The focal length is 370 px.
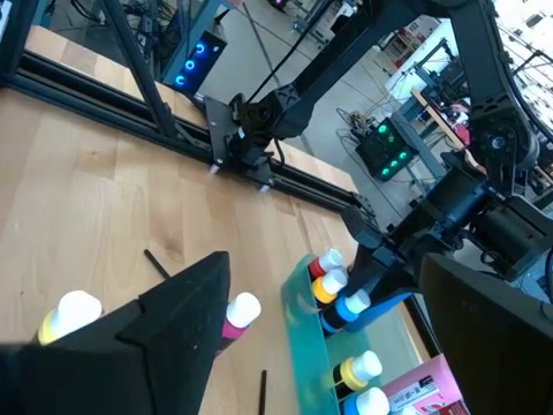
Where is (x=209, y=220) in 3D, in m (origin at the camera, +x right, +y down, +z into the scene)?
(-0.098, 0.019, 0.554)

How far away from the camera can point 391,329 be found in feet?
2.147

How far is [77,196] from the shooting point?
44.4cm

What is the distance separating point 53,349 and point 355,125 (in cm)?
446.1

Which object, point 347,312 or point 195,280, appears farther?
point 347,312

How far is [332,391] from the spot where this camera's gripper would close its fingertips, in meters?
0.340

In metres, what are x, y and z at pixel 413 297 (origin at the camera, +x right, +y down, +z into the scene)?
(0.274, 0.181, 0.738)

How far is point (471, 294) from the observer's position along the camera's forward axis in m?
0.079

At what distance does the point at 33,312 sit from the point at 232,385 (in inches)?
8.00

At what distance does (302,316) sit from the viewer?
48.3cm

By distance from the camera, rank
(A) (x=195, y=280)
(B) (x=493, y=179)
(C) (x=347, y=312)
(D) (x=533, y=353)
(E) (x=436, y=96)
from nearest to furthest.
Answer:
(D) (x=533, y=353)
(A) (x=195, y=280)
(B) (x=493, y=179)
(C) (x=347, y=312)
(E) (x=436, y=96)

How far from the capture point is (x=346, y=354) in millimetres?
543

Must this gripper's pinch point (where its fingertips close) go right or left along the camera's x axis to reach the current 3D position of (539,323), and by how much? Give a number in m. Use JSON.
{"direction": "right", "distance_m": 0.031}

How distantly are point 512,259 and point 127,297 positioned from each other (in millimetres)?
397

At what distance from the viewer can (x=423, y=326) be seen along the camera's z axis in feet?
2.301

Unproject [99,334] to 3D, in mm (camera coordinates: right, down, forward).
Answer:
(-28, 21, 62)

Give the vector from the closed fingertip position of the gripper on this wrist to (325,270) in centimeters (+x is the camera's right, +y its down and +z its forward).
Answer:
(5.0, 6.6, 39.0)

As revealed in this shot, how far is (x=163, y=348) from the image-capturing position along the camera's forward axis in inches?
2.56

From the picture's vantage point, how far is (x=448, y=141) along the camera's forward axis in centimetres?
368.7

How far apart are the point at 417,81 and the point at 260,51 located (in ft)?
5.955

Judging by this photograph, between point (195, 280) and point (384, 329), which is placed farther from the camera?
point (384, 329)

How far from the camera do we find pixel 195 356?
8.0 centimetres

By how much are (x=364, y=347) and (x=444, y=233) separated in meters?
0.258

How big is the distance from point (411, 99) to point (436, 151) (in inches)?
24.44

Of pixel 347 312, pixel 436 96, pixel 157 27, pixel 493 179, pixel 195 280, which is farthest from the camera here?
pixel 436 96

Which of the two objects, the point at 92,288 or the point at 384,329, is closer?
the point at 92,288

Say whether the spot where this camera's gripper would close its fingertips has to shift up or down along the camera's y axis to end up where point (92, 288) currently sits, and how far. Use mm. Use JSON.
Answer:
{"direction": "down", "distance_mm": 63}
